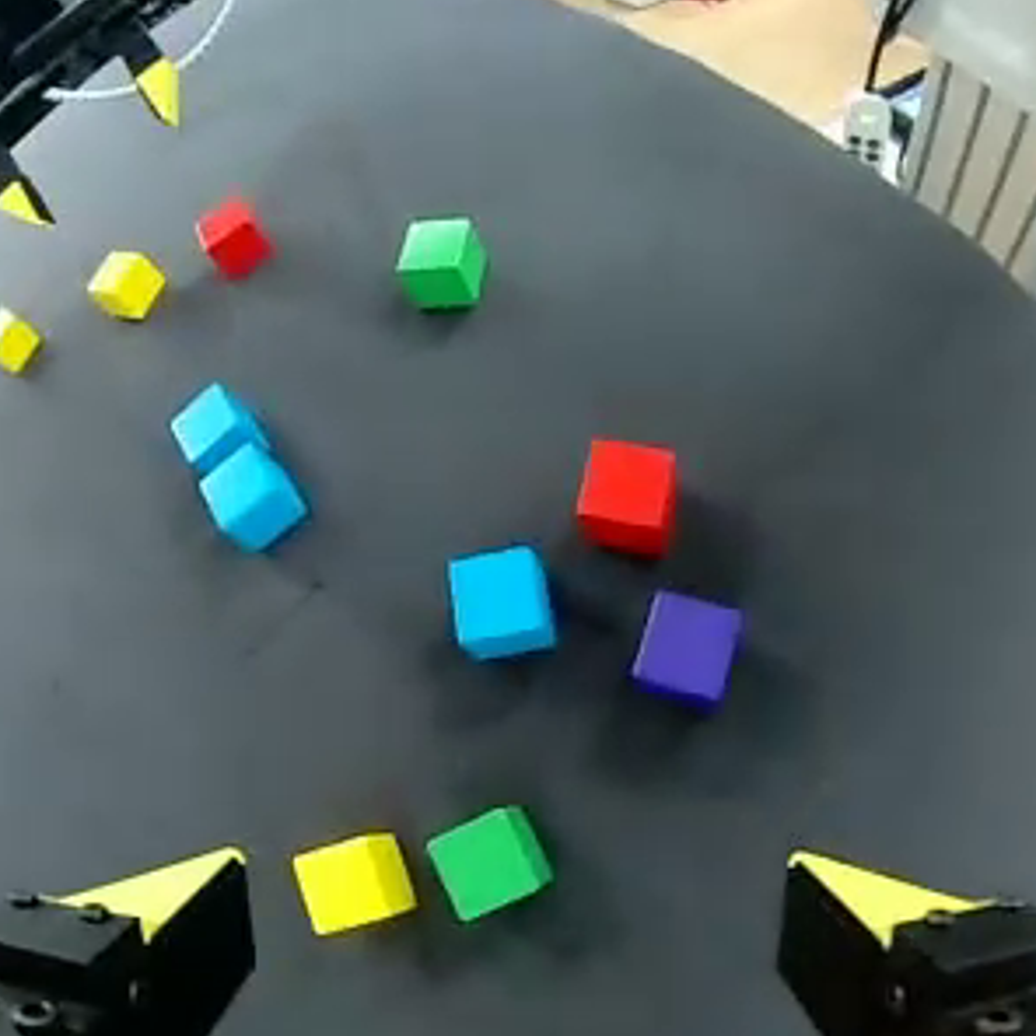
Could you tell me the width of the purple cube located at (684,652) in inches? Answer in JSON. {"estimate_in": 1}
